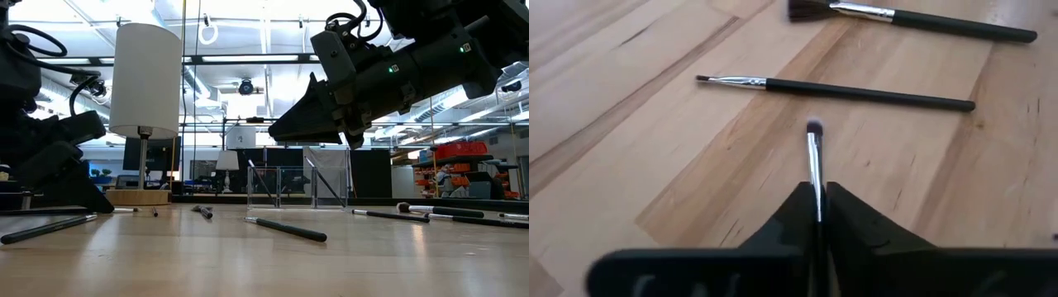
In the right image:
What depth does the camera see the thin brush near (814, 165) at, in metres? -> Approximately 0.106 m.
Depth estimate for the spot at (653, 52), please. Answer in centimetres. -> Approximately 13.7 cm.
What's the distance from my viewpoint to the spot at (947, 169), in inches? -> Approximately 4.2 in.
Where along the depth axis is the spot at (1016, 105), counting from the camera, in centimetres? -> Approximately 11.8 cm.
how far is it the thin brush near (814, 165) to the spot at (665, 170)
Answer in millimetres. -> Approximately 60 mm.
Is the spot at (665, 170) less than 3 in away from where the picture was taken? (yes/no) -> No.
